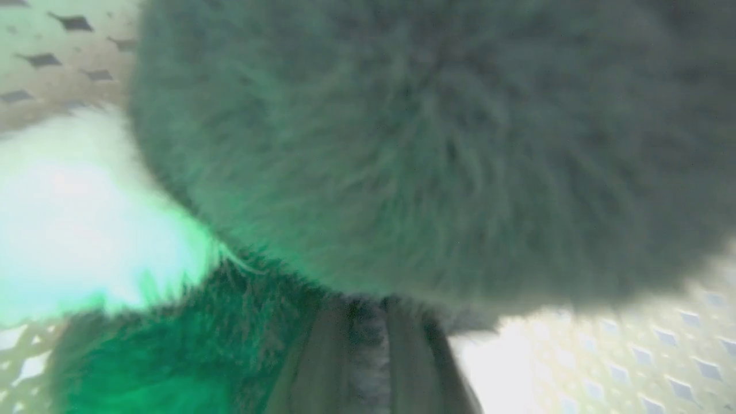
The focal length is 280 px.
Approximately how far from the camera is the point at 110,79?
95 mm

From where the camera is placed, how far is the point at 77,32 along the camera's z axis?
0.07 m

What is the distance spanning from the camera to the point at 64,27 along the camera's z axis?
2.80 inches
